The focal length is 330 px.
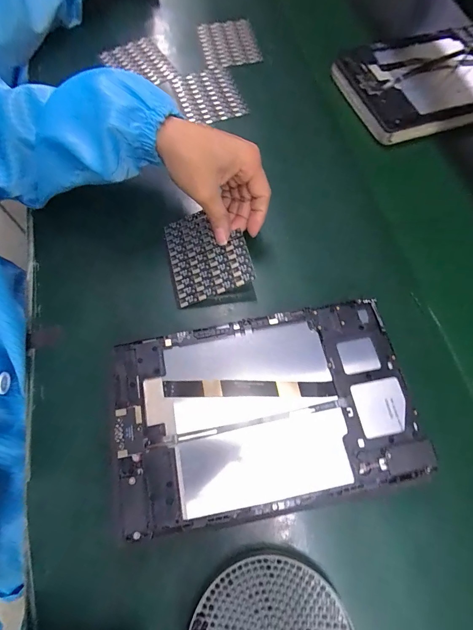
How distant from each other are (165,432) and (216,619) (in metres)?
0.135

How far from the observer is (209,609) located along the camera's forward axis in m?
0.238

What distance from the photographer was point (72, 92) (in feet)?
0.925

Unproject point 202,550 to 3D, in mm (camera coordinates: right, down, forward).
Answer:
(-26, 180, 252)

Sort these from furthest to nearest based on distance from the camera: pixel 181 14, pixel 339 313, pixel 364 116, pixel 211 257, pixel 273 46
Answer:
pixel 181 14, pixel 273 46, pixel 364 116, pixel 211 257, pixel 339 313

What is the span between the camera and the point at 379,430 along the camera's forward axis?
26.3 cm

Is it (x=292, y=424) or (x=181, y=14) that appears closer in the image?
(x=292, y=424)

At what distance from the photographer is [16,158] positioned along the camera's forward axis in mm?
310

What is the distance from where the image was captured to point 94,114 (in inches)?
10.51

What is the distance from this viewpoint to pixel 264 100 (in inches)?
21.90

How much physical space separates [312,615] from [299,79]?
24.95 inches

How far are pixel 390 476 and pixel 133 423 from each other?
205mm

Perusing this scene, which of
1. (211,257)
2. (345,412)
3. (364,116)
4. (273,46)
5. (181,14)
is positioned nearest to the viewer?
(345,412)

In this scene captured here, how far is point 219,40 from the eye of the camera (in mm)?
498

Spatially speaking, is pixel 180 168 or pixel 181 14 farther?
pixel 181 14

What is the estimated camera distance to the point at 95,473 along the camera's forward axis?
0.887 feet

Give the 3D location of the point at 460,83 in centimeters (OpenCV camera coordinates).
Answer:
(29.5, -30.5, 43.3)

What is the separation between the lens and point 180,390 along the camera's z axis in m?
0.279

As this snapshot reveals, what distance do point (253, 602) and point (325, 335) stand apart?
8.22 inches

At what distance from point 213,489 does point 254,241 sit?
0.241m

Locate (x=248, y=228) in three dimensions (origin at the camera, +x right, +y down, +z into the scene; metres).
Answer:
(0.012, -0.088, 0.333)

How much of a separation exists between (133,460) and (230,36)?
0.595 meters

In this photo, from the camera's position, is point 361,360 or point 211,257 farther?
point 211,257
